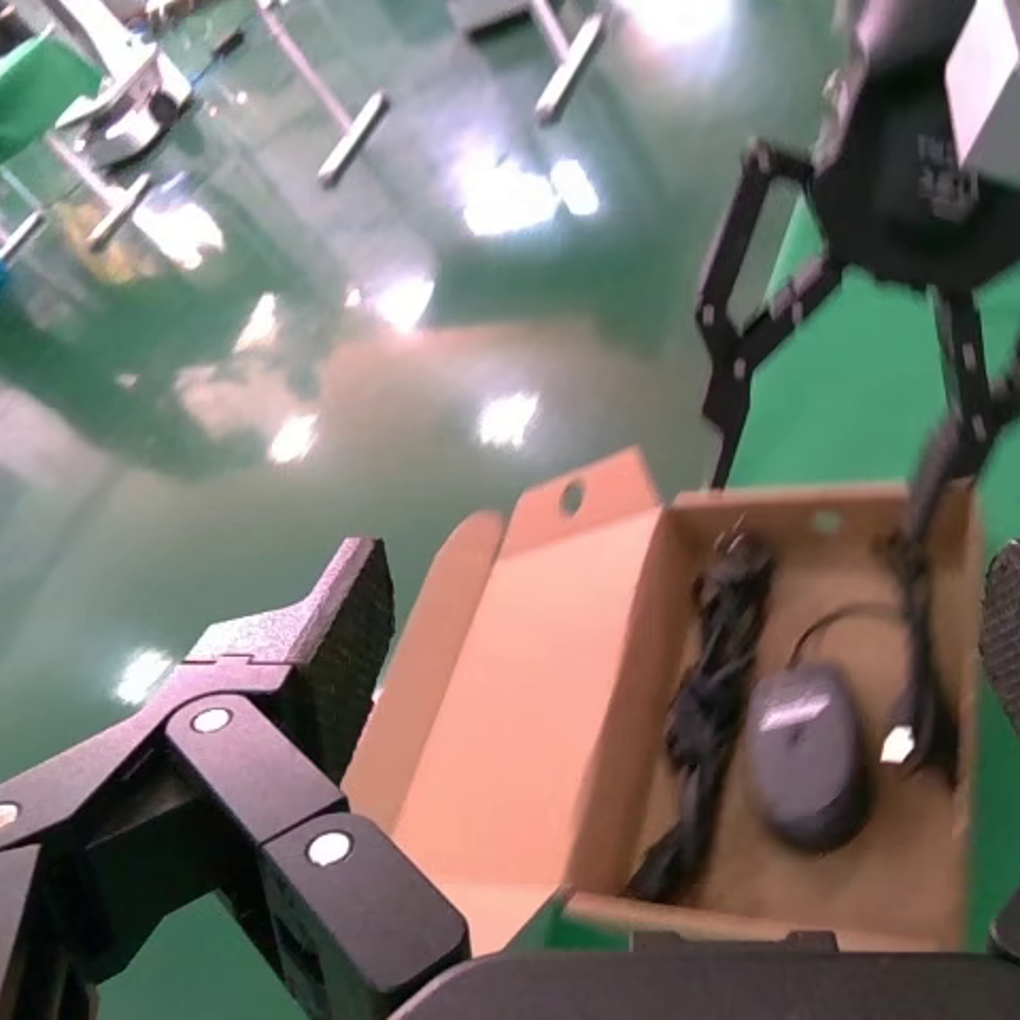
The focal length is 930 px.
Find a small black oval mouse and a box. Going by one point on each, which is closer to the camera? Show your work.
Small black oval mouse: at (800, 732), depth ≈ 46.9 cm
Box: at (513, 776), depth ≈ 56.8 cm
Depths: 46.9 < 56.8
Closer: small black oval mouse
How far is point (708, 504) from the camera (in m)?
0.57
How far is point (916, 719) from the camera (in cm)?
45.5
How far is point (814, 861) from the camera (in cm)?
46.1
